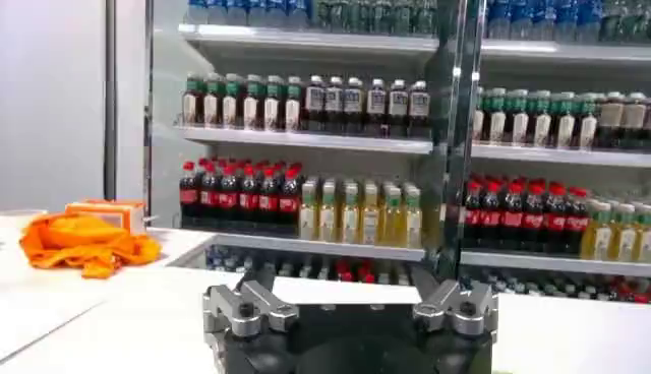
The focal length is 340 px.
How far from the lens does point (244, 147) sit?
1449 millimetres

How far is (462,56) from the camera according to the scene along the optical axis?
3.277 feet

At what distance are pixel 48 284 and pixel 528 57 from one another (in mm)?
1390

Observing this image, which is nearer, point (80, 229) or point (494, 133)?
point (80, 229)

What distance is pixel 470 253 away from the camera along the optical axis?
3.605 feet

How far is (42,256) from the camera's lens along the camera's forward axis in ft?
2.04

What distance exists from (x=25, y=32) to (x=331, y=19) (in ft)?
5.67

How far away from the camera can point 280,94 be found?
118.8 centimetres

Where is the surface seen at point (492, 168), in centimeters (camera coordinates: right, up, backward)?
(68.7, 9.6, -138.1)

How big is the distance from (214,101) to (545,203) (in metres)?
1.19

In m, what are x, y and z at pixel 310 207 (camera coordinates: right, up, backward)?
(-0.053, -0.056, -1.144)

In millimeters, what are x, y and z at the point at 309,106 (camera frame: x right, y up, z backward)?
(-58, 294, -1159)

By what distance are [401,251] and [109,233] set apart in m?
0.82

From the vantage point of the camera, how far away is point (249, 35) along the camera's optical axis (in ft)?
3.76

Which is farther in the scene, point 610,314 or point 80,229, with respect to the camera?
point 80,229

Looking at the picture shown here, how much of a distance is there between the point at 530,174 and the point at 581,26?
0.55 m

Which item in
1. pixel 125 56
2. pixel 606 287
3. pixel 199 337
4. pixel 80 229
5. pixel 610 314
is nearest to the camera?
pixel 199 337

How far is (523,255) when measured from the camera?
1095mm

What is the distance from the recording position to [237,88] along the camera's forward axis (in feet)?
3.88

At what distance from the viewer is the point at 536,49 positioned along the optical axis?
108.9 cm

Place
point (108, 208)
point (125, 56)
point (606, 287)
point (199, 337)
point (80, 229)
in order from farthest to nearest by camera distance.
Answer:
point (125, 56), point (606, 287), point (108, 208), point (80, 229), point (199, 337)

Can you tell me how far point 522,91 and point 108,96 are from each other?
1.92 meters

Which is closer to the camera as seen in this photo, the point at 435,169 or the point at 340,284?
the point at 340,284
